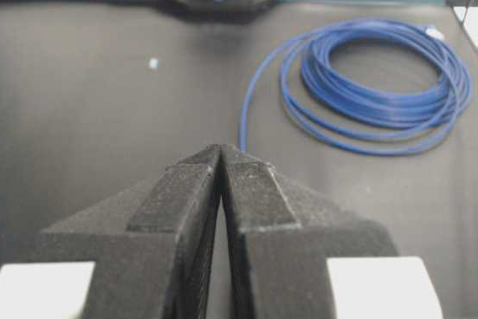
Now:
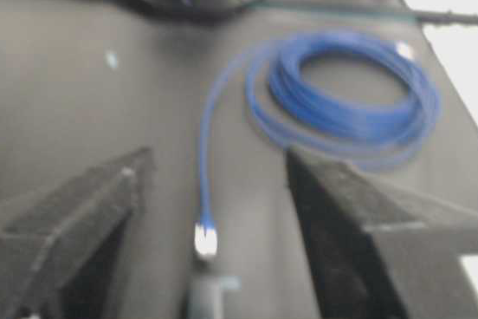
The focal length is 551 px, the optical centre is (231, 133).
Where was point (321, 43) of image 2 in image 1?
[351, 32]
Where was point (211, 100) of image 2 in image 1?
[248, 96]
